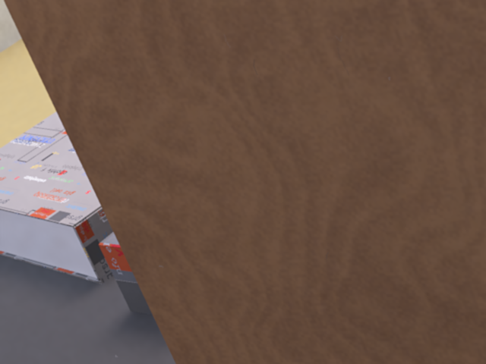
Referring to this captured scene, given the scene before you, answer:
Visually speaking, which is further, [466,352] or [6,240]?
[6,240]

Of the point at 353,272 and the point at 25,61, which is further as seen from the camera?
the point at 25,61

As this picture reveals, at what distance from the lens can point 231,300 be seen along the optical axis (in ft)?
1.305

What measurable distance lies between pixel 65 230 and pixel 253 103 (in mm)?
368

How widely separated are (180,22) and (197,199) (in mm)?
54

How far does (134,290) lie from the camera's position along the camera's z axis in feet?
2.152

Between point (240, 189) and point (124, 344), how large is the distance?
11.22 inches

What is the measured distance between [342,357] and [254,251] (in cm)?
3.9

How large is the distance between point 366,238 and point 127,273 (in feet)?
0.992

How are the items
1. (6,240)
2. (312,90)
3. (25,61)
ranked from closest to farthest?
(312,90) → (6,240) → (25,61)

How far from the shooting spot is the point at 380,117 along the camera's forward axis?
34.0cm

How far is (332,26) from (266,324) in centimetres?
10.1

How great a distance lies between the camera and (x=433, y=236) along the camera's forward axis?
1.156 ft

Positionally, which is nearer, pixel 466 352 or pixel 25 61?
pixel 466 352

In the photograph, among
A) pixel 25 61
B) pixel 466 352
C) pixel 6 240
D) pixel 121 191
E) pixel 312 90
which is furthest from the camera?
pixel 25 61

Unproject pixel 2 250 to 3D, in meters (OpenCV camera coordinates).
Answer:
(-0.133, 0.038, 0.788)

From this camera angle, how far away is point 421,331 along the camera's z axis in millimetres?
371

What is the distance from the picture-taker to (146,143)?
0.380 meters

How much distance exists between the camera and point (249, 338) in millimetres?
403

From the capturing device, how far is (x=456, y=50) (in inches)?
12.61

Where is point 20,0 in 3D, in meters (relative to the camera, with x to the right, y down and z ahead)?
(-0.058, -0.048, 0.373)

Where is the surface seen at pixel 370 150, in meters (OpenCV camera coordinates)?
(0.031, -0.008, 0.347)

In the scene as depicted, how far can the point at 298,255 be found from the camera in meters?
0.377
